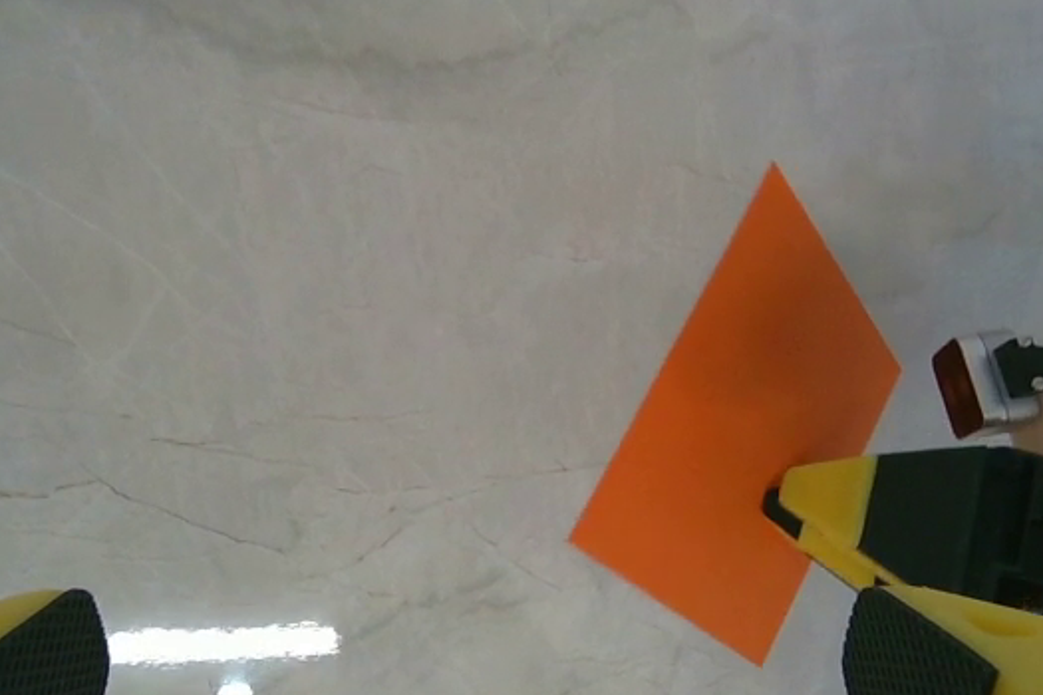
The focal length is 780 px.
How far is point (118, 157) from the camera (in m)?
0.19
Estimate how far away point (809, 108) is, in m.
0.36
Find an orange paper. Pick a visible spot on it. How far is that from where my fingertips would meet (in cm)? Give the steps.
Where the fingertips would meet: pixel (472, 627), depth ≈ 9.3 cm
Orange paper: pixel (779, 374), depth ≈ 37.9 cm
Ahead = object depth - fingertip depth = 37.9 - 9.3 = 28.6 cm
Right of the fingertips ≈ 15.2 cm
Down from the fingertips ≈ -1.5 cm
Straight-line distance = √(ahead² + right² + down²) = √(28.6² + 15.2² + (-1.5)²) = 32.4 cm
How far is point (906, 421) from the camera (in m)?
0.47
